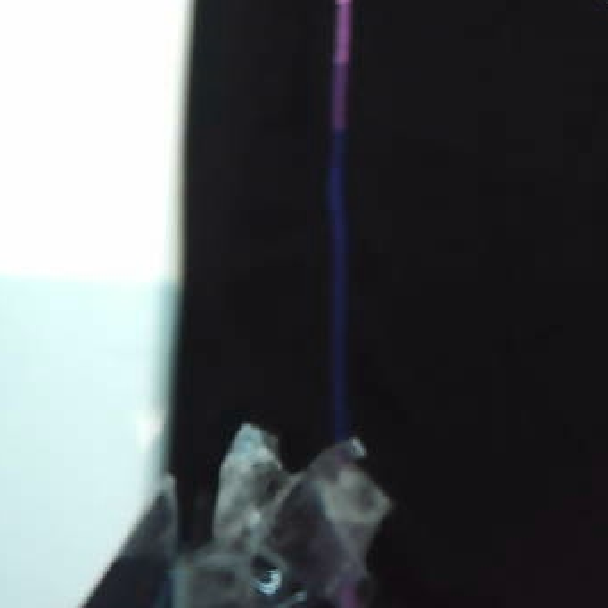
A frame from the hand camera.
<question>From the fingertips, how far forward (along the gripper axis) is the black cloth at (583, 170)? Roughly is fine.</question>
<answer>6 in from the fingertips.</answer>
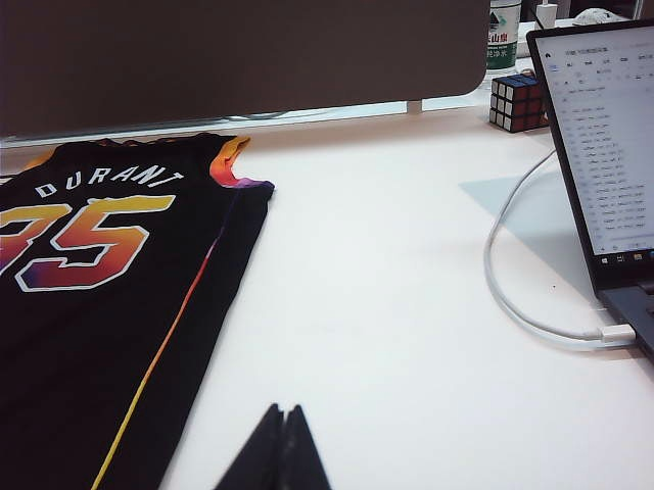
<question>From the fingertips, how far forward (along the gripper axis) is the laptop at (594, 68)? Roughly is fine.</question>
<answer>13 in from the fingertips.</answer>
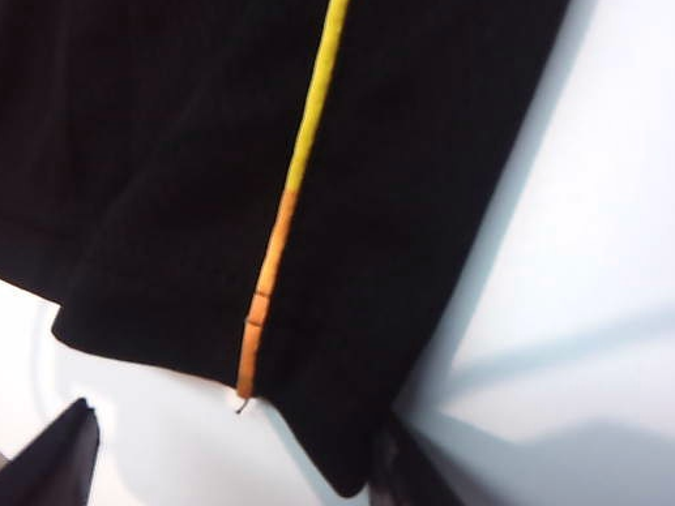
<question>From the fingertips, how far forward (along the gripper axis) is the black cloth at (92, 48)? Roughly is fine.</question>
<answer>3 in from the fingertips.</answer>
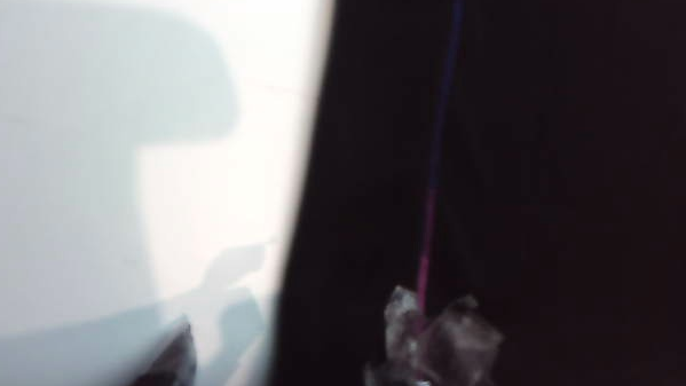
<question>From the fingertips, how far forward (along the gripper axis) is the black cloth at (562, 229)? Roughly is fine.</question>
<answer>4 in from the fingertips.</answer>
